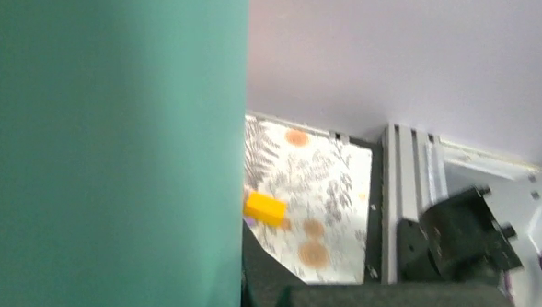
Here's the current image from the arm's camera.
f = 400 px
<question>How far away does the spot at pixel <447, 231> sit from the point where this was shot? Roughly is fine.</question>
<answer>398 millimeters.</answer>
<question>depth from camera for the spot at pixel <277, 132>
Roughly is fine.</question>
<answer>657 millimeters.</answer>
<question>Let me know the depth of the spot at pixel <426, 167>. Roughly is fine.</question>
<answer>663 millimeters.</answer>
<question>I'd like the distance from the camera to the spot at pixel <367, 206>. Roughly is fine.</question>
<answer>581 millimeters.</answer>
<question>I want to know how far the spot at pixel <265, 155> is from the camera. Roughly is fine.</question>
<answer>614 millimeters.</answer>
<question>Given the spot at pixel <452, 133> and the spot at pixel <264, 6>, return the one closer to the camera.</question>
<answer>The spot at pixel <264, 6>.</answer>
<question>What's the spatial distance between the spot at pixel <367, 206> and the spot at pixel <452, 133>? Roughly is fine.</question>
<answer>251 millimeters.</answer>
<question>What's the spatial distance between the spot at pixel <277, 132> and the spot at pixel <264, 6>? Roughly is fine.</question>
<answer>197 millimeters.</answer>
